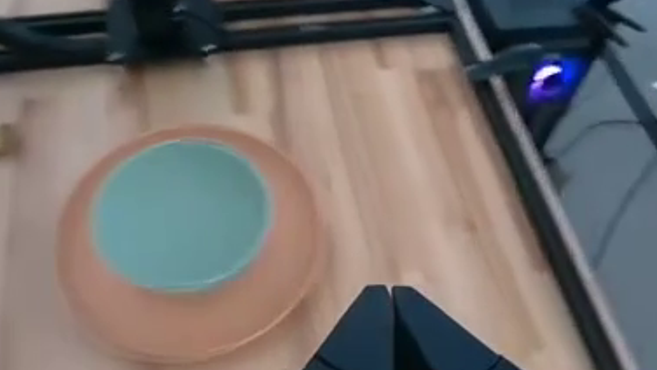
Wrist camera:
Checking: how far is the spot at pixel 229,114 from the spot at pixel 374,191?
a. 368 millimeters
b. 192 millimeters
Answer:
b.
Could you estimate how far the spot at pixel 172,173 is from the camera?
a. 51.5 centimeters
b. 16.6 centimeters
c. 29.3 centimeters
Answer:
a.
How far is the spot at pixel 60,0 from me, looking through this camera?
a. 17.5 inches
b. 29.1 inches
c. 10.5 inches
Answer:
b.
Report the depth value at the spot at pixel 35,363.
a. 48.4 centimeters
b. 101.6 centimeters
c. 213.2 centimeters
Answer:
a.
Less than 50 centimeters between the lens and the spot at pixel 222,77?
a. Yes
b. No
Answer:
b.
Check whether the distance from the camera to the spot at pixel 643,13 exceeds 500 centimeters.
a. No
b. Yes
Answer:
a.
